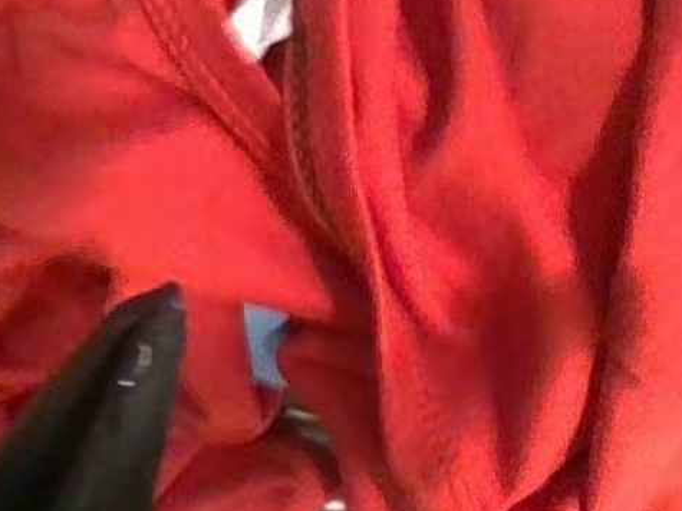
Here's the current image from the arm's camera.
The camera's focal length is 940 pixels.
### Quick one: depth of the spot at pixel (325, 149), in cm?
About 16.6 cm.

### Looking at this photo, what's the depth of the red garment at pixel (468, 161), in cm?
About 16.8 cm.

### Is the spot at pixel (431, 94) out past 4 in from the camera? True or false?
True.

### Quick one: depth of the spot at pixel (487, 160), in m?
About 0.168 m.

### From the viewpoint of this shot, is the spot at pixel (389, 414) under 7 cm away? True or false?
False.

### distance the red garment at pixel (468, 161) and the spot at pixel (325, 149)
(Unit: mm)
About 25 mm.

